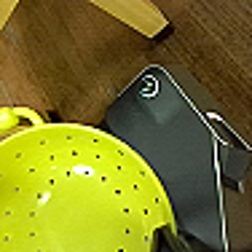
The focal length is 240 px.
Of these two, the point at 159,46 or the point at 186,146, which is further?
the point at 159,46

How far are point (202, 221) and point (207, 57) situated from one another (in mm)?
522

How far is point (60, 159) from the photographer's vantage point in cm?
15.3

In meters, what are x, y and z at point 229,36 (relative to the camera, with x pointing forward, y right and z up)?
(0.749, 0.324, 0.282)

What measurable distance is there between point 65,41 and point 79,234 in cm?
115.5

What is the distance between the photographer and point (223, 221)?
19.22 inches

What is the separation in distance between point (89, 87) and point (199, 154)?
701mm

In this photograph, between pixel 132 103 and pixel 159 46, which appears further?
pixel 159 46

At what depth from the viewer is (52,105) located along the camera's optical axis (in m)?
1.254

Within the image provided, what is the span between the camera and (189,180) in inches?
21.36

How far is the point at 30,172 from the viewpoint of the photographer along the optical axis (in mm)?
150

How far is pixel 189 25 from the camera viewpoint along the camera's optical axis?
81.4 centimetres

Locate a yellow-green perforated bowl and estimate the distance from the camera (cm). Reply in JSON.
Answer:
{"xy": [57, 202], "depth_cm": 15.1}

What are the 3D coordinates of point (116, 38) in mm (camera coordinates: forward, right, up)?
(992, -38, 357)

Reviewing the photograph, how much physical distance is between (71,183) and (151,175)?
0.169 feet

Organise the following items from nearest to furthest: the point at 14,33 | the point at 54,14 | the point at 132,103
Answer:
1. the point at 132,103
2. the point at 54,14
3. the point at 14,33

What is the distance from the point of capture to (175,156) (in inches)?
22.27

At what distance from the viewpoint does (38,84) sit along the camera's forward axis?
1305mm
